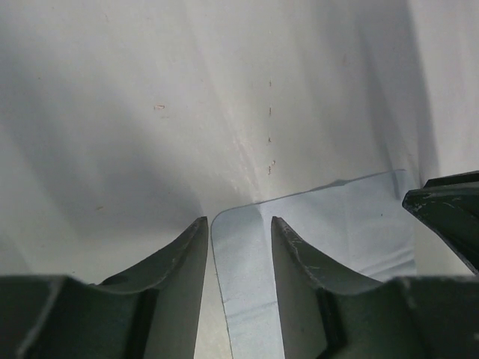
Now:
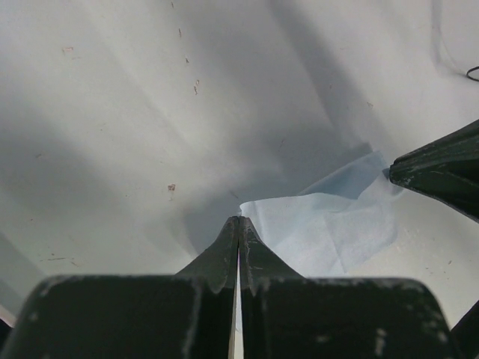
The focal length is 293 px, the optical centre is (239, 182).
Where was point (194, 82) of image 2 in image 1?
[270, 163]
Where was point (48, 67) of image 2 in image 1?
[135, 122]
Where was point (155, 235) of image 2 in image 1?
hidden
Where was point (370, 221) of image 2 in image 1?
hidden
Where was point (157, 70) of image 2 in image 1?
[238, 145]
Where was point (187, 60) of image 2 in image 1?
[269, 141]
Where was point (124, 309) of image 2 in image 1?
on the gripper
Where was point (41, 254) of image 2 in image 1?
hidden
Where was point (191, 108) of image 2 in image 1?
[260, 188]
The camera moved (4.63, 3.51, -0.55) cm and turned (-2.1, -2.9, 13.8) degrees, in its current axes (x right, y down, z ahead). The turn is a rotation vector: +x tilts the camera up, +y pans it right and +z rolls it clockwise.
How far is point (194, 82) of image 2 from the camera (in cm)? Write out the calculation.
Same point in image 1: (270, 163)
Lens distortion: small
Corrected for the turn = (270, 163) rotated by (2.1, 2.9, -13.8) degrees = (278, 143)
Parallax in x = 278 - 194 = 84 px
Pixels from centre = 278 - 239 = 39 px
Depth = (focal length * move right - pixels from centre * move ahead) / parallax = (293 * 4.63 - 39 * (-0.55)) / 84 = (1356.59 - (-21.45)) / 84 = 1378.04 / 84 = 16.4 cm
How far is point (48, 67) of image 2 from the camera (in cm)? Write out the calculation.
Same point in image 1: (135, 122)
Lens distortion: small
Corrected for the turn = (135, 122) rotated by (2.1, 2.9, -13.8) degrees = (138, 137)
Parallax in x = 138 - 48 = 90 px
Pixels from centre = 138 - 239 = -101 px
Depth = (focal length * move right - pixels from centre * move ahead) / parallax = (293 * 4.63 - (-101) * (-0.55)) / 90 = (1356.59 - 55.55) / 90 = 1301.04 / 90 = 14.5 cm
